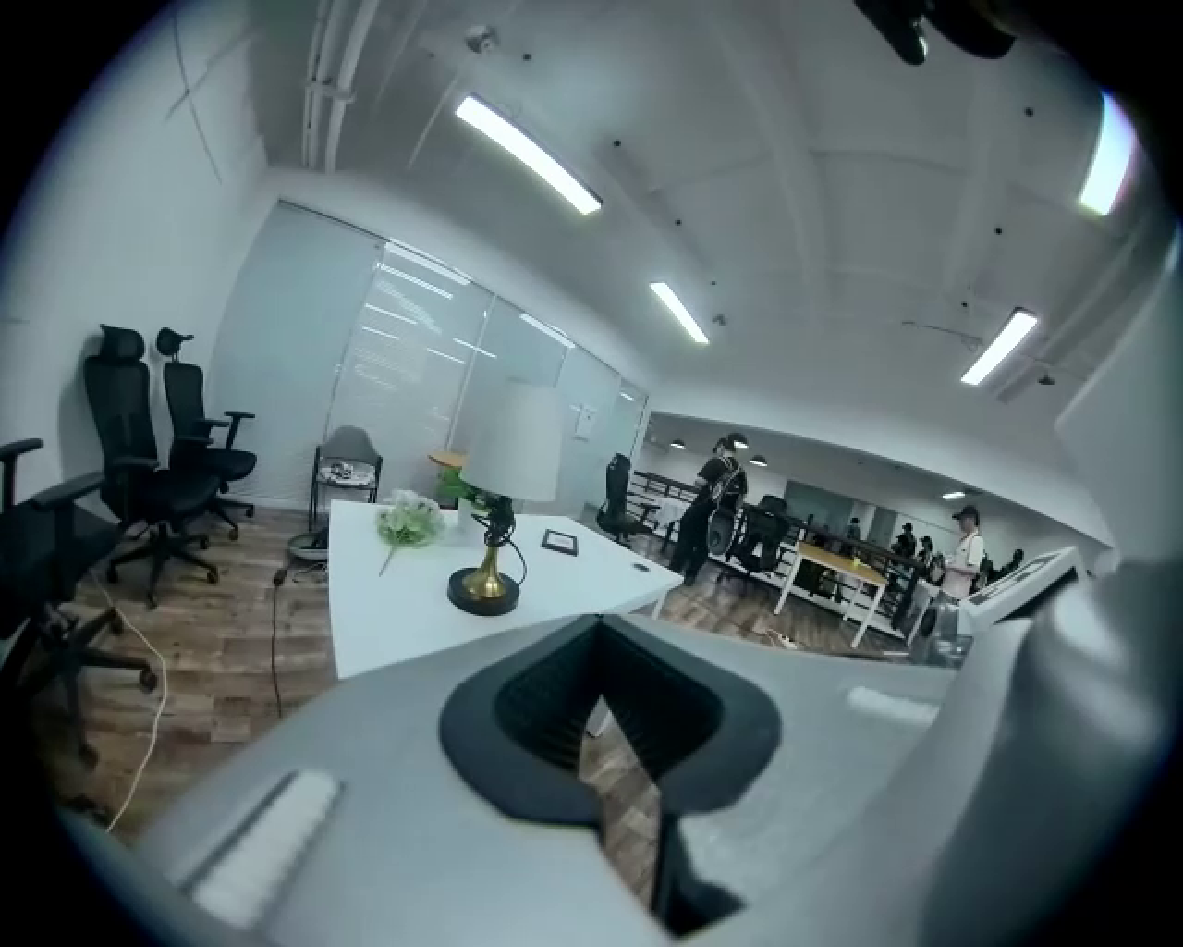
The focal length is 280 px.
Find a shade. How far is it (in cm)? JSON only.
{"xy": [514, 452], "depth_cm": 37.7}
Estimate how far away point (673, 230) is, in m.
2.256
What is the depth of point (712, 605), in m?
2.334
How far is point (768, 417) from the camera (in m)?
3.390
